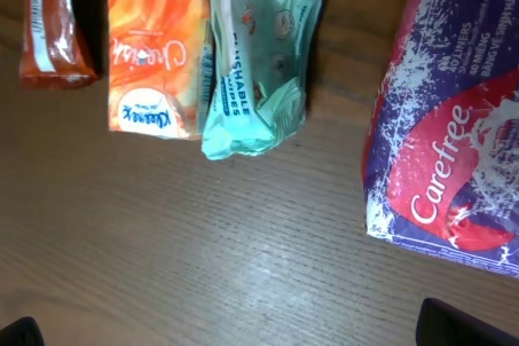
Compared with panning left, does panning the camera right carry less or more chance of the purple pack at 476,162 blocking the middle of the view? more
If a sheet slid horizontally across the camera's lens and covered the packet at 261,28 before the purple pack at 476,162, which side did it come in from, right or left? left
